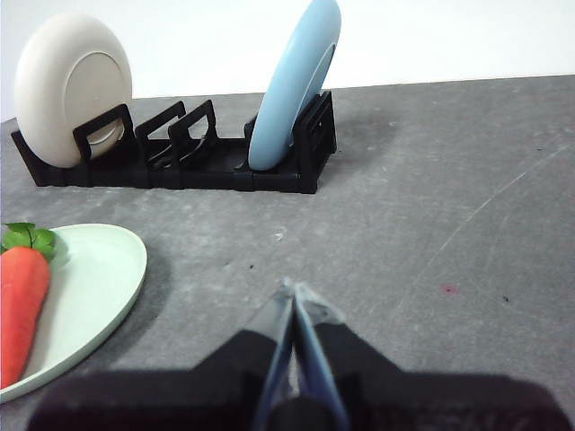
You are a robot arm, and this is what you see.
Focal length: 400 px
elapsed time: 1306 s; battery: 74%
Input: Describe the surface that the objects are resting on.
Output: They are on a flat grey surface with a few scuffs and small marks.
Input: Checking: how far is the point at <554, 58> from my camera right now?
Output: 626mm
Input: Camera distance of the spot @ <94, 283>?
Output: 354mm
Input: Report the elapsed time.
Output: 1306 s
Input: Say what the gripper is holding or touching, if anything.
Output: Nothing
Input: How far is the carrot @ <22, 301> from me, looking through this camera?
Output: 307mm
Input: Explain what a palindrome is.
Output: A palindrome is a word or phrase that reads the same forwards and backwards.
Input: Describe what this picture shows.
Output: A gripper points over a grey surface toward a black rack holding a white plate and a blue plate, with a toy-like carrot on a pale green plate at the left.
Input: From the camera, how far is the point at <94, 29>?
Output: 474mm
